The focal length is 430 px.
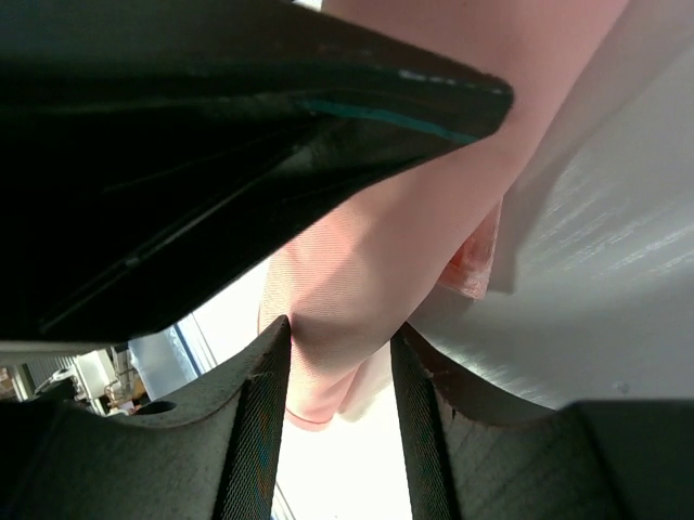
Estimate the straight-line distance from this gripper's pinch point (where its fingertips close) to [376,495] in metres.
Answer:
0.119

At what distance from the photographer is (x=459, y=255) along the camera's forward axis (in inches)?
4.72

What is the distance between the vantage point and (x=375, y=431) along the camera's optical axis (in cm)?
19.1

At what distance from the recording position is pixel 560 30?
7.8 centimetres

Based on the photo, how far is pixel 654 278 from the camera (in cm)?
8.3

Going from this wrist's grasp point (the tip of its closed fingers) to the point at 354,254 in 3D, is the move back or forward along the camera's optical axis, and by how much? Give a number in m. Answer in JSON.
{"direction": "back", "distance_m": 0.034}

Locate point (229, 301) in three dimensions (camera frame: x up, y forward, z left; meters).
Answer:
(-0.028, 0.289, 0.079)

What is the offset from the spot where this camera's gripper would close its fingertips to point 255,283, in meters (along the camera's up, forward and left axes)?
(0.008, 0.096, 0.050)

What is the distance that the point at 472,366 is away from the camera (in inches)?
5.15

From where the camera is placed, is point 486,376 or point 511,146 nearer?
point 511,146

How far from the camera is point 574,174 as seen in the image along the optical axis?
88 millimetres

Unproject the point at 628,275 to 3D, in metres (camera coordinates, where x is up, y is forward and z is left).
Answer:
(-0.003, 0.086, -0.058)

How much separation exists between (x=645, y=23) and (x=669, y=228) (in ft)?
0.118

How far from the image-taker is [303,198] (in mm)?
76

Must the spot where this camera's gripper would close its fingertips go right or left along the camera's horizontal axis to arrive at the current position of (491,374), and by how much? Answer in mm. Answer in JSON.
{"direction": "right", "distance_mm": 45}

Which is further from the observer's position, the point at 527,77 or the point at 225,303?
the point at 225,303

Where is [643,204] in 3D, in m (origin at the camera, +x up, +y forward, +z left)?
(0.011, 0.080, -0.057)

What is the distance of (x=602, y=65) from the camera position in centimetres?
7.8

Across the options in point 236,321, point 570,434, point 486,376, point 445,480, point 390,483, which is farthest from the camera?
point 236,321

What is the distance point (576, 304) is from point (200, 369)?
385mm

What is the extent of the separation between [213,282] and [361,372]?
4.86 inches

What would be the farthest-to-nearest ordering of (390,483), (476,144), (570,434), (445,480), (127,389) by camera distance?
1. (127,389)
2. (390,483)
3. (476,144)
4. (445,480)
5. (570,434)

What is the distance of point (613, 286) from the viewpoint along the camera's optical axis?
0.294ft

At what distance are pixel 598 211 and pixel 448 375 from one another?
46mm

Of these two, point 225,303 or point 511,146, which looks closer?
point 511,146

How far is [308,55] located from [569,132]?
6.4cm

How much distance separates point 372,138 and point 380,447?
0.166 metres
